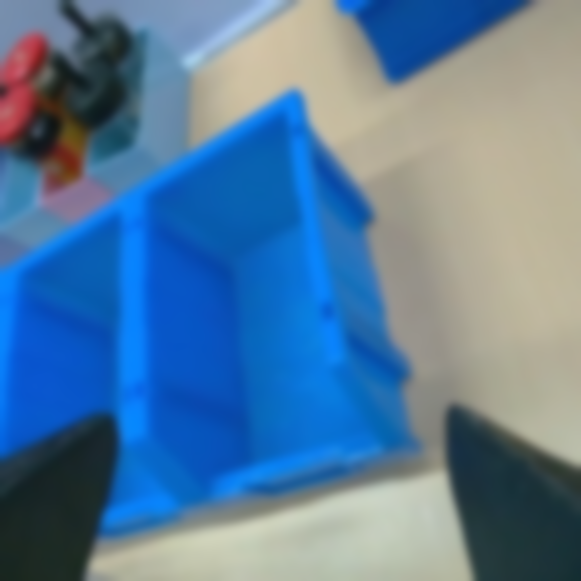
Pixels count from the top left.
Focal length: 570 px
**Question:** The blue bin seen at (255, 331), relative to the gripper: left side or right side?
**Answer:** left

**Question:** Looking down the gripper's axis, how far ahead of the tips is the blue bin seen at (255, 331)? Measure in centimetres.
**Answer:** 23.2 cm

